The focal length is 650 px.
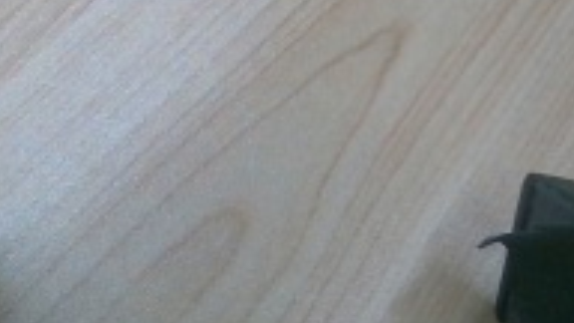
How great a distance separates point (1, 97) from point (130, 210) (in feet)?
0.106

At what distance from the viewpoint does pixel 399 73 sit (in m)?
0.124

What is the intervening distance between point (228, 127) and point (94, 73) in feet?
0.087

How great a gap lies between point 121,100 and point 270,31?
31mm

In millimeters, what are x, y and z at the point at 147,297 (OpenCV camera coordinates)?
(-21, 21, 96)

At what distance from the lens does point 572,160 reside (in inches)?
4.74

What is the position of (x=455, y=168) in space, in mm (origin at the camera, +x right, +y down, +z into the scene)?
(28, 2, 116)

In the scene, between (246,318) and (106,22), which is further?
(106,22)

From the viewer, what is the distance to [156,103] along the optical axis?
11.4 centimetres

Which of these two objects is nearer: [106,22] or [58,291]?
[58,291]

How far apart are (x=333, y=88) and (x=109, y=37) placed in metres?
0.042

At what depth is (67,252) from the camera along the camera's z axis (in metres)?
0.098

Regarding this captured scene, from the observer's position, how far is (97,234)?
3.94 inches

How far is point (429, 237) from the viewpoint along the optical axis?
10.9 cm

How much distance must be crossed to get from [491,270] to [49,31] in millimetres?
87

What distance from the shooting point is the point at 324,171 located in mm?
112

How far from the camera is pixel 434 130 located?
0.119 meters

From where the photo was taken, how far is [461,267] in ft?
0.351

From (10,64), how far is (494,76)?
88 mm

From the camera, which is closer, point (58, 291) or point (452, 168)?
point (58, 291)

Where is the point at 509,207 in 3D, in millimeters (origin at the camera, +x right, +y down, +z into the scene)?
(36, 8, 114)
